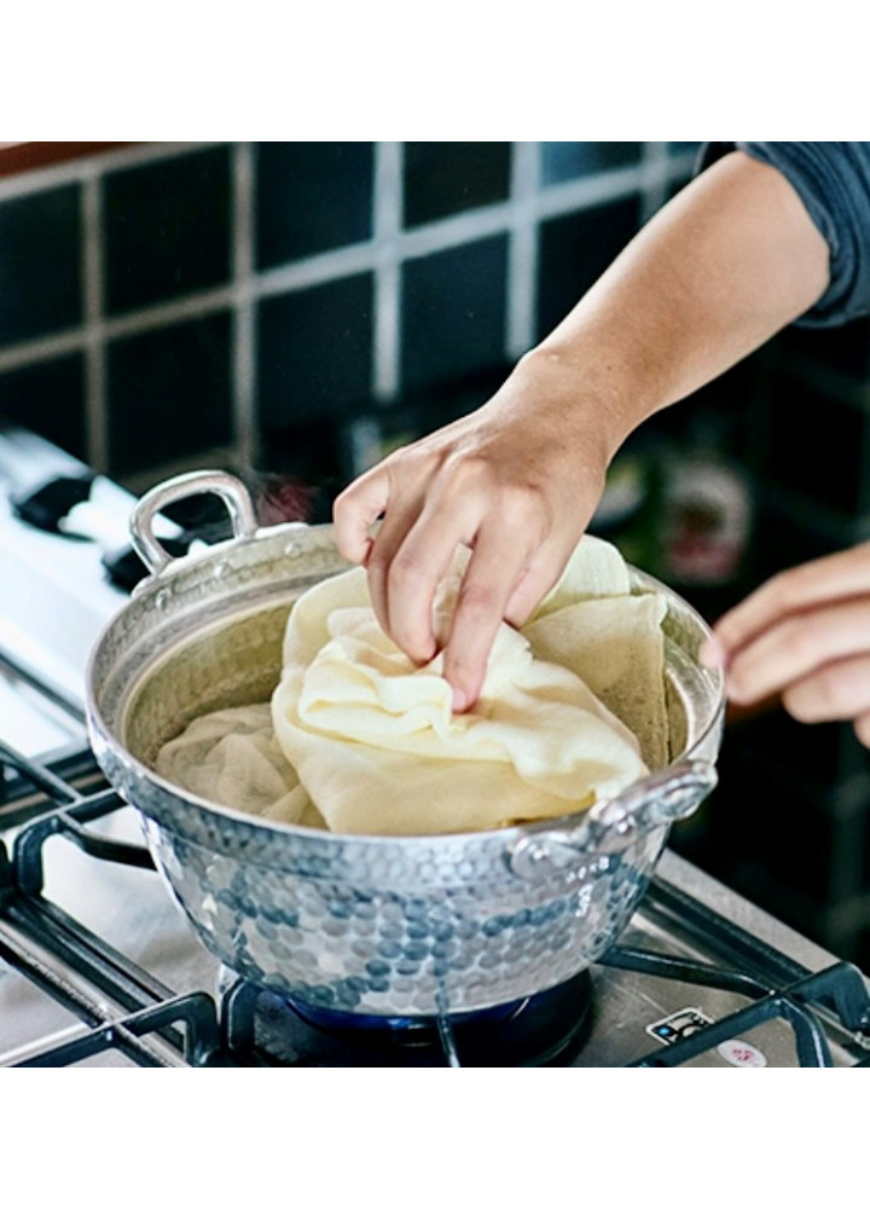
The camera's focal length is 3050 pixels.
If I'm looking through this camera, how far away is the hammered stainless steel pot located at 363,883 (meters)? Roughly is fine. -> 1.15 m.
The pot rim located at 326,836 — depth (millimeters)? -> 1139 mm.
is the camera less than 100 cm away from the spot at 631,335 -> No.
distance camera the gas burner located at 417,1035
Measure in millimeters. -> 1275 mm.
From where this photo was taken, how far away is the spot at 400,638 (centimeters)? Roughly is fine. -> 126 cm.
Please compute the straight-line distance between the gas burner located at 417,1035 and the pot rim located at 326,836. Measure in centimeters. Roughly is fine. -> 17 cm.
